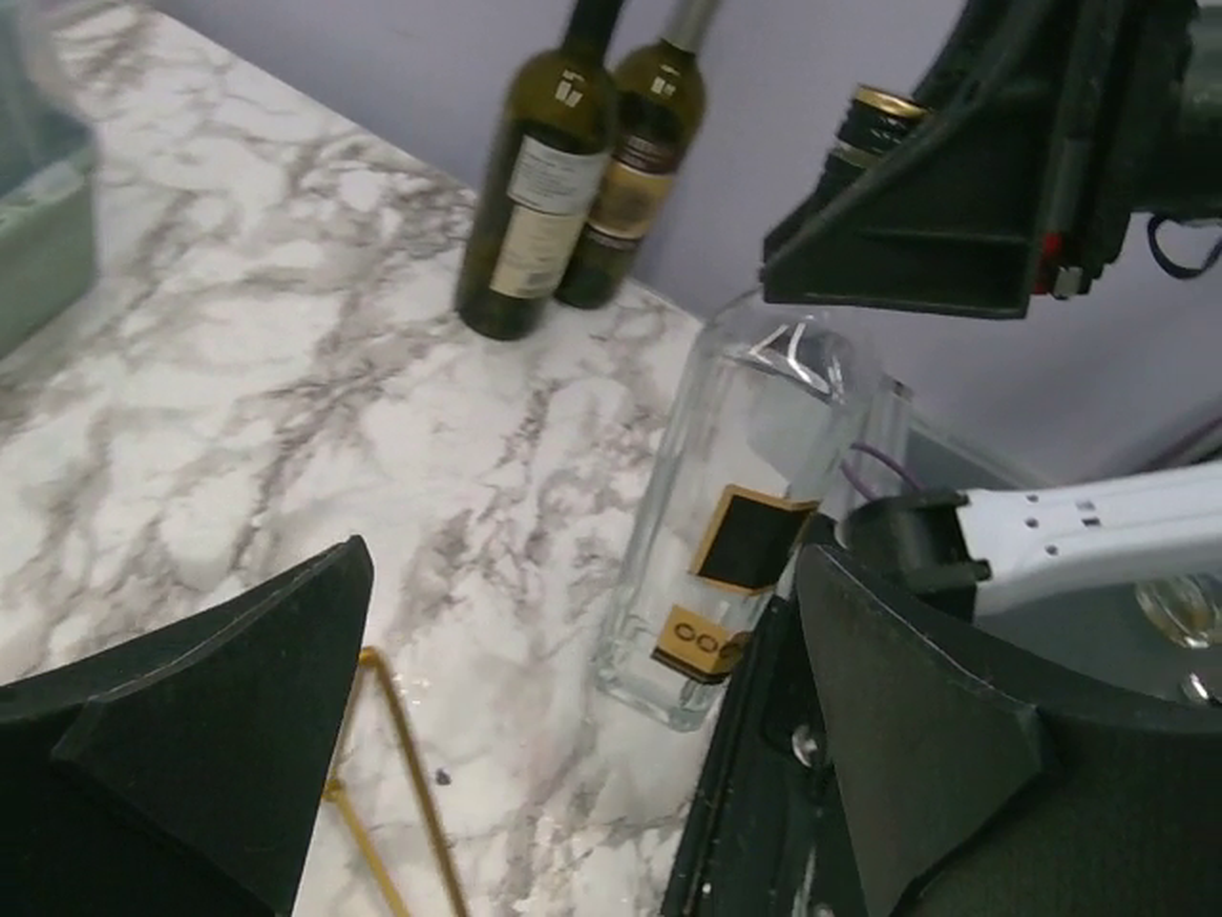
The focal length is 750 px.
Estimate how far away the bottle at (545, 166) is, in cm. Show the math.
True size ≈ 6.9 cm
Opposite edges: (493, 151), (598, 181)
Size in pixels = √((598 − 493)² + (181 − 151)²) = 109 px
Distance from the camera = focal length × true size ÷ size in pixels = 750 × 6.9 ÷ 109 = 47.5 cm
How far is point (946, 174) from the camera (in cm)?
22.3
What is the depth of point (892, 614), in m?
0.104
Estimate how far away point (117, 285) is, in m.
0.498
